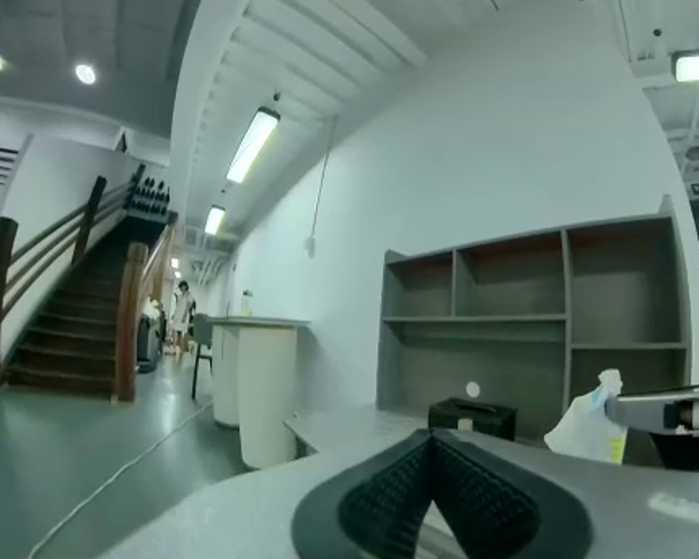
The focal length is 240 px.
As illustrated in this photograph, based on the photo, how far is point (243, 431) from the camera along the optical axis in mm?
1060

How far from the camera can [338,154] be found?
183.1 centimetres

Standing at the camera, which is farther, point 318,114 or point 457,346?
point 318,114

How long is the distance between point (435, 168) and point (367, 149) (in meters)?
0.67

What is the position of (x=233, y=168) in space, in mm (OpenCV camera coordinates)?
(-1180, -1098, 2412)

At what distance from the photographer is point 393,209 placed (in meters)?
1.15

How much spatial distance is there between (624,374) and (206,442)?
190.0 centimetres

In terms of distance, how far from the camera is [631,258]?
1.133ft

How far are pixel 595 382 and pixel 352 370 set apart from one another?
40.08 inches

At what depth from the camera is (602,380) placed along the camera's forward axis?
0.689ft

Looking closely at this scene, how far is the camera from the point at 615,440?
0.371 feet

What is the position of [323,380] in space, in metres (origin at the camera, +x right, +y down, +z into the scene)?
(-0.171, 0.582, 1.388)

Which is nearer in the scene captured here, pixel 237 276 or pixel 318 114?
pixel 318 114

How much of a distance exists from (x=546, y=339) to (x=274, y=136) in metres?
2.79

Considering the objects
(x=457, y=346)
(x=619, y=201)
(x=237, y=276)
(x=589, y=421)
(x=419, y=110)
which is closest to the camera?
(x=589, y=421)

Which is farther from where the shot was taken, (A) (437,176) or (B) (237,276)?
(B) (237,276)

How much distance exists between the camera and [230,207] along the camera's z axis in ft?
12.92

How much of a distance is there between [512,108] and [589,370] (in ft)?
3.17

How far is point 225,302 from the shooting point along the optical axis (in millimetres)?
4767

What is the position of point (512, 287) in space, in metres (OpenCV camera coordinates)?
(0.467, 0.014, 0.607)

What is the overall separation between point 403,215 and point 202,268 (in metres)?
5.57

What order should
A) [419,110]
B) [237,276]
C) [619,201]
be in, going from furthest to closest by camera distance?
[237,276] → [419,110] → [619,201]

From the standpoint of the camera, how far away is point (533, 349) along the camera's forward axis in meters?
0.51
